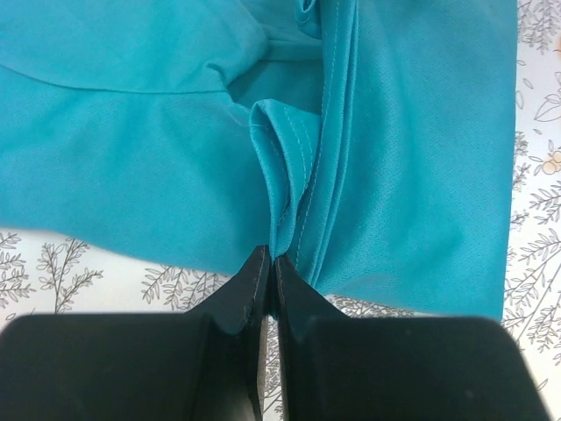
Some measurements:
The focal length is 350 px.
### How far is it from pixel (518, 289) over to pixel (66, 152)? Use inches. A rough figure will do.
Approximately 11 in.

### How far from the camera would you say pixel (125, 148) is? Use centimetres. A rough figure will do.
Approximately 19 cm.

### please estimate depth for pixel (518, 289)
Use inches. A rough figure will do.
Approximately 9 in.

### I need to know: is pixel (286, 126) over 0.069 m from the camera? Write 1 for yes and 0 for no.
1

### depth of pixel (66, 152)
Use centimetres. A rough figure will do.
Approximately 19 cm.

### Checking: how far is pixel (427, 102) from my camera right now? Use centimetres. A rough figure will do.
Approximately 20 cm.

